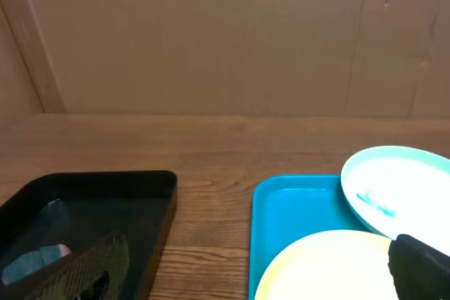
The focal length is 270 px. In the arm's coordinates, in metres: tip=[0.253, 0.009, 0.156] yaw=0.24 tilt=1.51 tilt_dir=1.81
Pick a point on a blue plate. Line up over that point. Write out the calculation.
Blue plate: pixel (426, 200)
Spot straight below the gripper: below the image
Offset right in the image ≈ 0.219 m
Offset up in the image ≈ 0.209 m
Image right, in the arm's axes = (cos(yaw), sin(yaw)) = (cos(0.24), sin(0.24)) = (0.971, 0.238)
Image up, in the arm's axes = (-sin(yaw), cos(yaw)) = (-0.238, 0.971)
Move = offset right * image right + offset up * image up = 0.219 * (0.971, 0.238) + 0.209 * (-0.238, 0.971) = (0.163, 0.255) m
Target = tip + move = (0.253, 0.009) + (0.163, 0.255) = (0.416, 0.264) m
Length of the move = sqrt(0.163^2 + 0.255^2) = 0.303 m
Already lined up (within 0.02 m)? 0.303 >= 0.02, so no
